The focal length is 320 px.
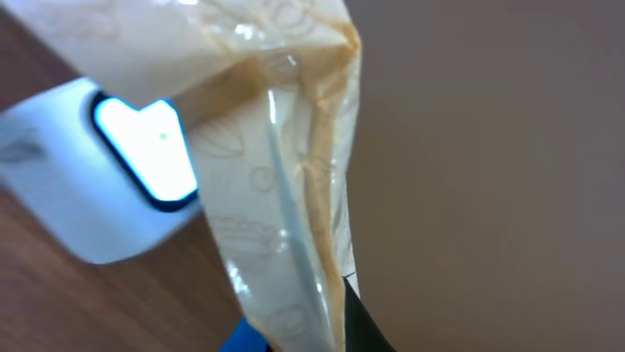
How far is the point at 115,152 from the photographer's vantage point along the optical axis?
15.4cm

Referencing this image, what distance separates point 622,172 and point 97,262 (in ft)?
1.138

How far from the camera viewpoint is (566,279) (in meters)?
0.288

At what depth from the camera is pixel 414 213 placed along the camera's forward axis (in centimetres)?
30.3

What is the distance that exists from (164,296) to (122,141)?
0.127 m

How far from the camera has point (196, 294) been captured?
24.9 centimetres

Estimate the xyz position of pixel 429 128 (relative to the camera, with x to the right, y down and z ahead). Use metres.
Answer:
(0.095, -0.037, 0.250)

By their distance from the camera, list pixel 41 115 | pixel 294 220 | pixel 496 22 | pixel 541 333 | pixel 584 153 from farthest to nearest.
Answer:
pixel 541 333 > pixel 584 153 > pixel 496 22 > pixel 41 115 > pixel 294 220

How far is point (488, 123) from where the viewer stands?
9.18 inches

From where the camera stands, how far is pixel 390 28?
8.55 inches

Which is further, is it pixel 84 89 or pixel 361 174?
pixel 361 174

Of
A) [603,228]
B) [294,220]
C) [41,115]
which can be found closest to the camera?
[294,220]

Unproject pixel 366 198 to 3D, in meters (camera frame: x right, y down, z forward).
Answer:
(0.056, 0.022, 0.311)

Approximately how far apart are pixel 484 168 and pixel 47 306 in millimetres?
307

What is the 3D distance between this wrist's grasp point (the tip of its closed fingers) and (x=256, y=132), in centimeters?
5.1

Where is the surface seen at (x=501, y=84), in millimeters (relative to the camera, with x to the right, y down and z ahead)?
(131, -62, 215)

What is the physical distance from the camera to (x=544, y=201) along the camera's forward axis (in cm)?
25.4

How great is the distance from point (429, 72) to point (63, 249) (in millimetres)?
261

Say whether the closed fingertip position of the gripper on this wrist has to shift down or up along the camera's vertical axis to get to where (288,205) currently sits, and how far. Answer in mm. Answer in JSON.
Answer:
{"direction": "up", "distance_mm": 28}

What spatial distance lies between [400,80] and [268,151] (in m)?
0.190

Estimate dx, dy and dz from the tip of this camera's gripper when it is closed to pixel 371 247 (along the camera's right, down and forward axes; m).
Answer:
(0.069, 0.045, 0.254)

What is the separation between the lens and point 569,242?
266mm

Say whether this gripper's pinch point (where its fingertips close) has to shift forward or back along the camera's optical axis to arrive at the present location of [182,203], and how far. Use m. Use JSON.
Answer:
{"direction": "forward", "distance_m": 0.079}

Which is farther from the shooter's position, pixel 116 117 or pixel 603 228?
pixel 603 228

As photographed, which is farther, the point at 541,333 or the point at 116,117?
the point at 541,333

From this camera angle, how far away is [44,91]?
0.623 feet

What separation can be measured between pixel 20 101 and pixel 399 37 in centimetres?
23.7
